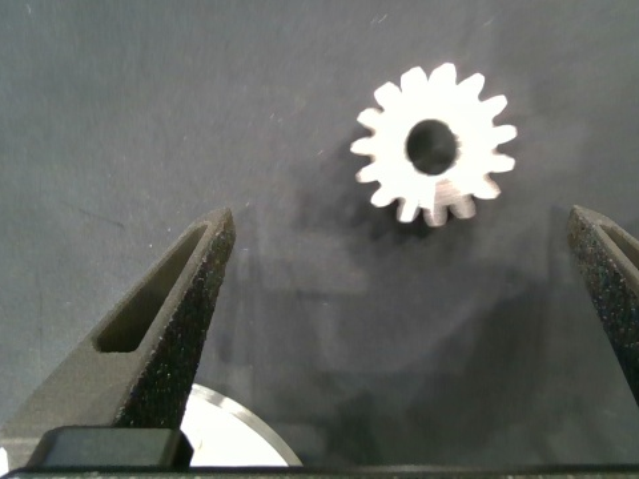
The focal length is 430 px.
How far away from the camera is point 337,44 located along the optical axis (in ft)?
0.459

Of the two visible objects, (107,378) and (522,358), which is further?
(522,358)

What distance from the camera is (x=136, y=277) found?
0.164 m

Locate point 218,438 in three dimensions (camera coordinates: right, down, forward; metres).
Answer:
(-0.035, 0.069, 0.154)

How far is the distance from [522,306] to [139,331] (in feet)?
0.375

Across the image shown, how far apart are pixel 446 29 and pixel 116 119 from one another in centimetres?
11.6

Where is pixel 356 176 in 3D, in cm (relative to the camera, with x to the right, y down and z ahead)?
(1.2, -2.1, 14.4)

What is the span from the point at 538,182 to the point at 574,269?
0.101 ft

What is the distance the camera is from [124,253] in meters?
0.163

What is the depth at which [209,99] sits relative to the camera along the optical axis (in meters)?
0.150

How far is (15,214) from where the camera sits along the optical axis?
0.169m

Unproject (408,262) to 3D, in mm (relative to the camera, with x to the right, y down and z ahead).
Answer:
(30, 8, 144)

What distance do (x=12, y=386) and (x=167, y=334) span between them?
0.442 feet

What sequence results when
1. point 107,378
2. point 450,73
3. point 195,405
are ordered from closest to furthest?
1. point 107,378
2. point 450,73
3. point 195,405

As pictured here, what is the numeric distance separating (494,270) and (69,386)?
11.9cm

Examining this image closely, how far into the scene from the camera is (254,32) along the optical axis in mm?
145

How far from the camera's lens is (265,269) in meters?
0.154

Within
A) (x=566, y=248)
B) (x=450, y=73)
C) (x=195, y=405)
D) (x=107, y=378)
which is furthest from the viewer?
(x=195, y=405)

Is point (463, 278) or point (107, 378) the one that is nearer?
point (107, 378)

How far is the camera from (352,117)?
0.142 meters

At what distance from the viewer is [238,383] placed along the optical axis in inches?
6.32

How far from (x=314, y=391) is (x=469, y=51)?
0.414ft
